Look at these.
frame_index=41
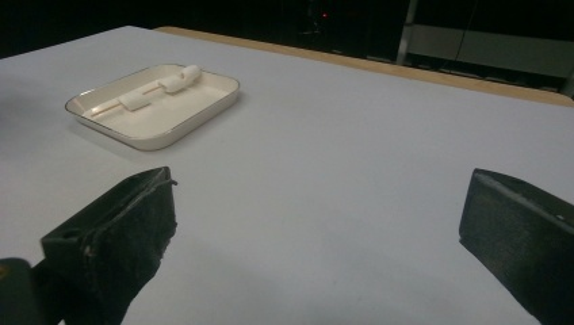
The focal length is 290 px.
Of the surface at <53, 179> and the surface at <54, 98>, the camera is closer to the surface at <53, 179>.
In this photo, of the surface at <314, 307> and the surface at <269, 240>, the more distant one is the surface at <269, 240>.
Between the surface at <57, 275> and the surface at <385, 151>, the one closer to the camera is the surface at <57, 275>.
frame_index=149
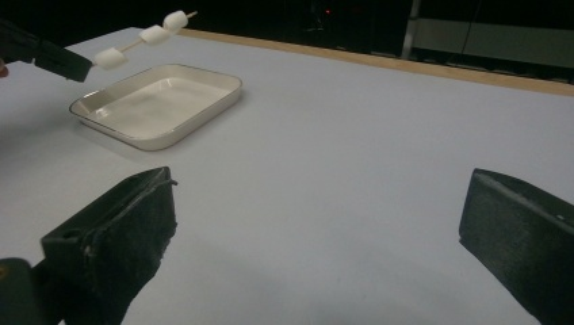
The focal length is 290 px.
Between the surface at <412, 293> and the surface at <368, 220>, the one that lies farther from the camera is the surface at <368, 220>.
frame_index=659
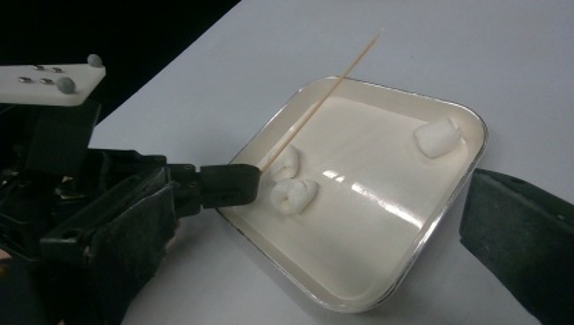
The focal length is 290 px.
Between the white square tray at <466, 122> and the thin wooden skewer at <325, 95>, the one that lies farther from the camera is the thin wooden skewer.
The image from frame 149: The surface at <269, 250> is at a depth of 19.1 centimeters.
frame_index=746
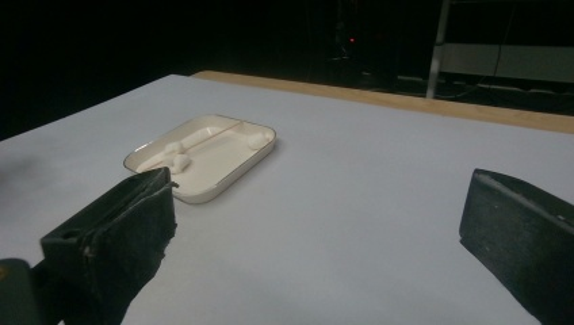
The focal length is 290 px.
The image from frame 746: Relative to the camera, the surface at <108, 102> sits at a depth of 59.3 centimeters.
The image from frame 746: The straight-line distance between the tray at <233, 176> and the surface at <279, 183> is 5.0 centimeters.
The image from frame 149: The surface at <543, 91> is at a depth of 37.1 centimeters.
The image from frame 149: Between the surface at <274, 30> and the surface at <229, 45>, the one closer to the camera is the surface at <229, 45>.
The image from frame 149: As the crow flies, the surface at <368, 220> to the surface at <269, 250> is 7.4 centimeters.
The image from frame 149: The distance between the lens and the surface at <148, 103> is 35.2 centimeters.
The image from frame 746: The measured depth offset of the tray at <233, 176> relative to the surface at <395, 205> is 4.2 centimeters.
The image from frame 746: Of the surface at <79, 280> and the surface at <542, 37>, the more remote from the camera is the surface at <542, 37>.
